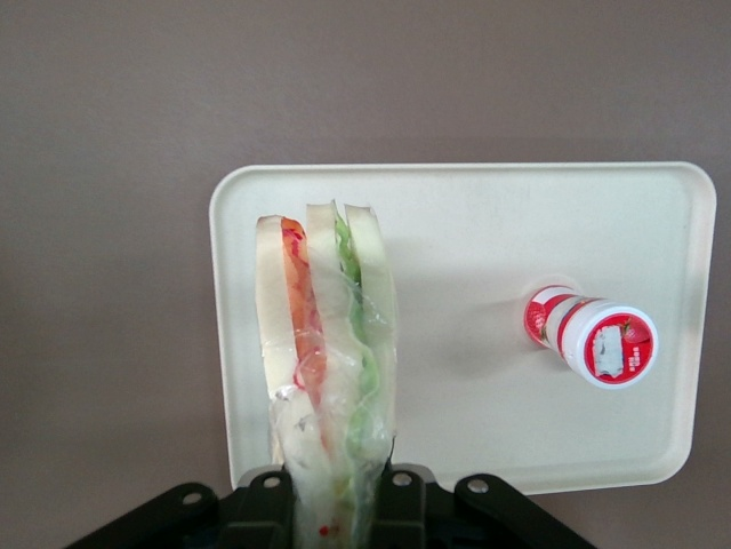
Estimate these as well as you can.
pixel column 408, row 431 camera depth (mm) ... 354
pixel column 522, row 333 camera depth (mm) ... 349
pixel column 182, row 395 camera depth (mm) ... 333
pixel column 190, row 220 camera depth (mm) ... 314
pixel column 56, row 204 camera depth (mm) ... 304
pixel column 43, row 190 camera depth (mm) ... 301
